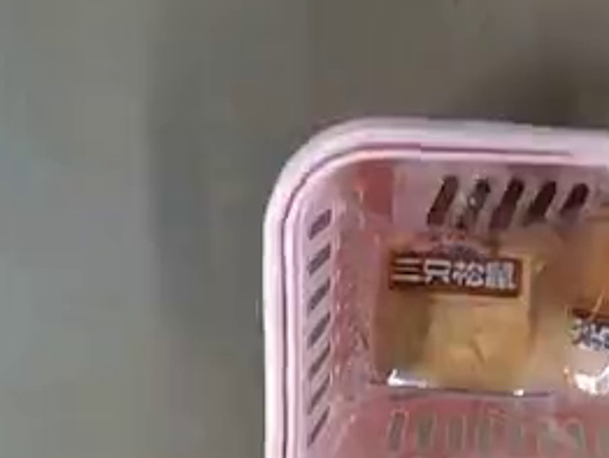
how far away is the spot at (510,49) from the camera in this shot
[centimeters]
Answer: 48.3 centimeters
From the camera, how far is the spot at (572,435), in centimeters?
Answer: 48.0 centimeters
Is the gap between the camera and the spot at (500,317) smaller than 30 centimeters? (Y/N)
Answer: N
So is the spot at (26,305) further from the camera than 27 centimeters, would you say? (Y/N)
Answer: Y
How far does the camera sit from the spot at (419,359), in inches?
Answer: 17.2 inches
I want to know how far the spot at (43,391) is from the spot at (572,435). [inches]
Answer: 12.8 inches
